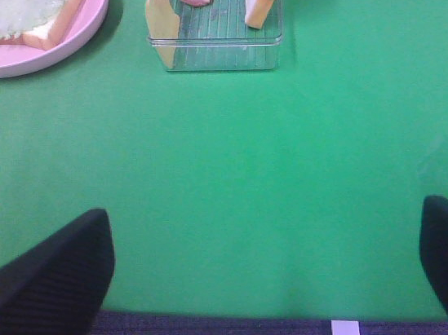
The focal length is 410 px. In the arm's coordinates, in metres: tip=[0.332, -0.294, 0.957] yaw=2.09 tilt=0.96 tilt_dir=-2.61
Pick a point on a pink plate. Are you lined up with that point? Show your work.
Pink plate: pixel (18, 59)
Where the gripper would land if lowered vertically: (258, 333)
Error right in the image ≈ -0.253 m
Error up in the image ≈ 0.264 m
Image right, in the arm's axes = (cos(yaw), sin(yaw)) = (cos(2.09), sin(2.09)) = (-0.496, 0.868)
Image up, in the arm's axes = (-sin(yaw), cos(yaw)) = (-0.868, -0.496)
Move = error right * image right + error up * image up = -0.253 * (-0.496, 0.868) + 0.264 * (-0.868, -0.496) = (-0.104, -0.351) m
Target = tip + move = (0.332, -0.294) + (-0.104, -0.351) = (0.228, -0.645) m
Distance to move = sqrt((-0.104)^2 + (-0.351)^2) = 0.366 m
Lined up (within 0.02 m)? 0.366 >= 0.02, so no
